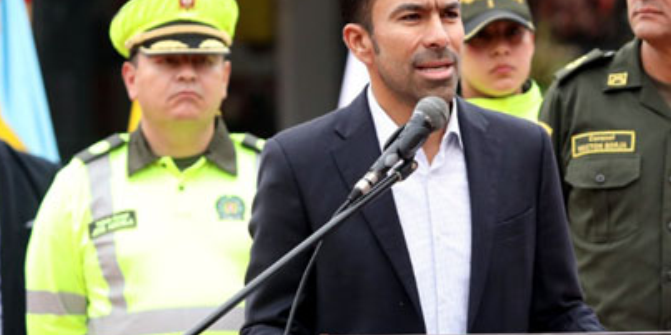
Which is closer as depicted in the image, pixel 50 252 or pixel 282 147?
pixel 282 147

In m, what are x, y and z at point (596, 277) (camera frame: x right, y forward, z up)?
(0.73, 10.10, -0.31)

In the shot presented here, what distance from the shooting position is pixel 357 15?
25.5 feet

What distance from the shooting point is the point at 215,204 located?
34.1 ft

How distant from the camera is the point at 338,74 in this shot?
3088 cm

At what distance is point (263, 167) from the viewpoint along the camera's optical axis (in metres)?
7.76

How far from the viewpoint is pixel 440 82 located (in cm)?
751

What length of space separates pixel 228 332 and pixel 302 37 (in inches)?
817

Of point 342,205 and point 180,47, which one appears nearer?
point 342,205

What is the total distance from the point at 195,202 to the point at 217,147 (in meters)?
0.37

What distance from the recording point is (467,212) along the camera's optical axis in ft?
25.1

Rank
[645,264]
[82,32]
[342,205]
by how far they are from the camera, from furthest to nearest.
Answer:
[82,32]
[645,264]
[342,205]

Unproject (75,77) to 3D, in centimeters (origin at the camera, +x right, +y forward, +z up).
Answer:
(-212, 2968, 73)

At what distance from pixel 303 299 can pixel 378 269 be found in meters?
0.22

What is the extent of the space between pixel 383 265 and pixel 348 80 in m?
8.31

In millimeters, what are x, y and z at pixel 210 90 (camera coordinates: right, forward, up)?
(-362, 10530, 222)

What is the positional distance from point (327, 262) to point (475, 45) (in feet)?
18.5

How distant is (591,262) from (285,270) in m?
2.76

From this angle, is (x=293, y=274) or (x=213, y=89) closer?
(x=293, y=274)

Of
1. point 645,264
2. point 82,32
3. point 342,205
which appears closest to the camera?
point 342,205

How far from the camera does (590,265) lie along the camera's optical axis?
10.1 m

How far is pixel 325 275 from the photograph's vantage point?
748cm

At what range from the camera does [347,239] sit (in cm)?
746
